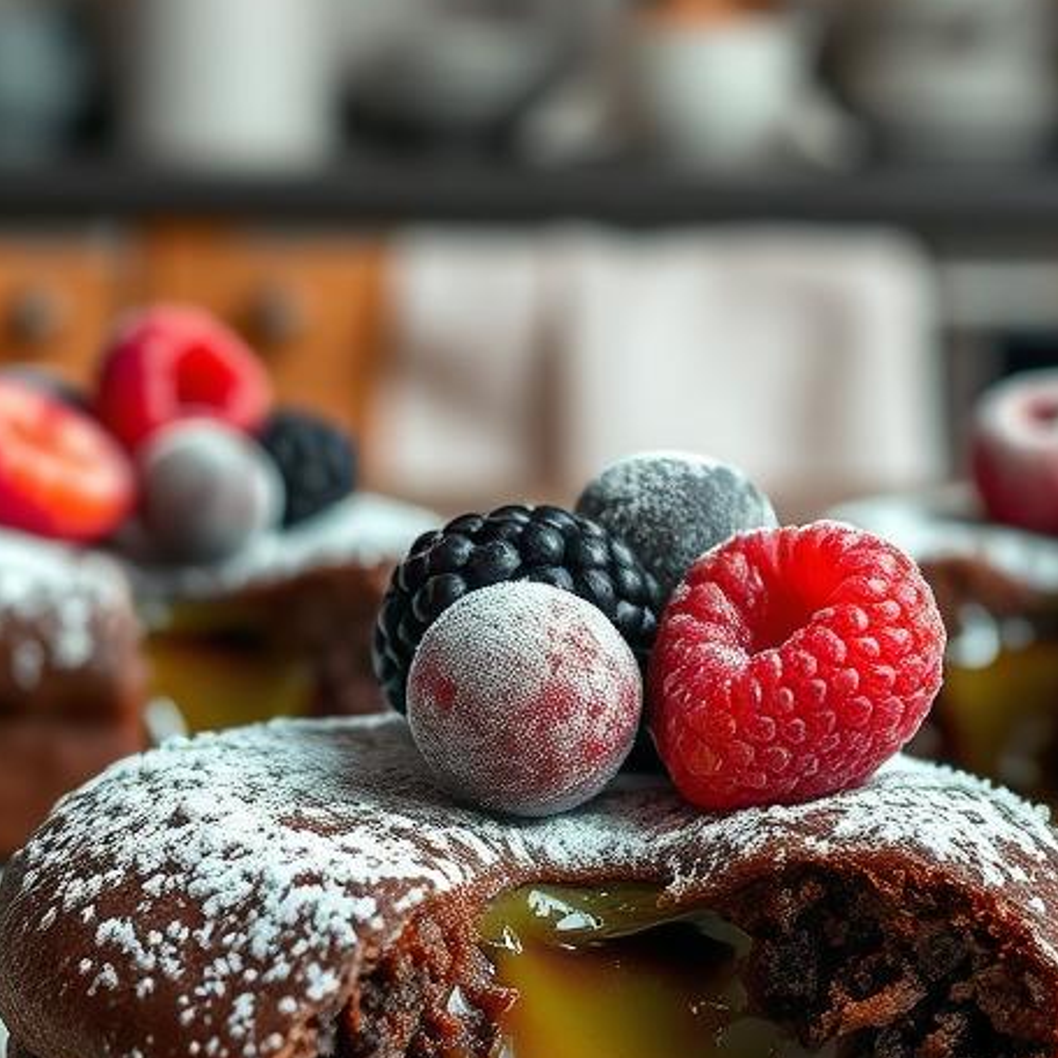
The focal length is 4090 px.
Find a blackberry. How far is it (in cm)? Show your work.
Pixel: (502, 562)
Opposite edges: (383, 602), (636, 558)
Apparent size = √((636 - 383)² + (602 - 558)²) = 257 px
Real size ≈ 2.1 cm
Depth = focal length · real size / apparent size = 4090 · 2.1 / 257 = 33.4 cm
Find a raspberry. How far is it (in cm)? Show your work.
Pixel: (792, 664)
Opposite edges: (667, 764), (915, 567)
Apparent size = √((915 - 667)² + (764 - 567)²) = 317 px
Real size ≈ 2.6 cm
Depth = focal length · real size / apparent size = 4090 · 2.6 / 317 = 33.5 cm
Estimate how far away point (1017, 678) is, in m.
0.464
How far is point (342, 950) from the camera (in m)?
0.307
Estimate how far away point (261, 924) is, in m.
0.311
